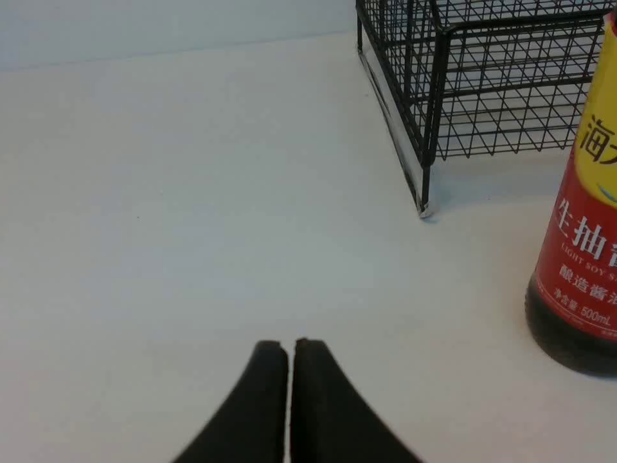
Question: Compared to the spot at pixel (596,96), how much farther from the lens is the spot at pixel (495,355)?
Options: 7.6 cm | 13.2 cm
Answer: 7.6 cm

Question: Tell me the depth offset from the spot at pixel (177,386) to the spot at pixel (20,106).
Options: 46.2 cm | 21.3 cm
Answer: 21.3 cm

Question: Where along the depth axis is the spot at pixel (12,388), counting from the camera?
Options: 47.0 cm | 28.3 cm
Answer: 28.3 cm

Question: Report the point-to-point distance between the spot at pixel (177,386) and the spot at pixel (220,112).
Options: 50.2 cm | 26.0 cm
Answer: 26.0 cm

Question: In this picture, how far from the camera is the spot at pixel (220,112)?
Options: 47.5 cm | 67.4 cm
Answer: 47.5 cm

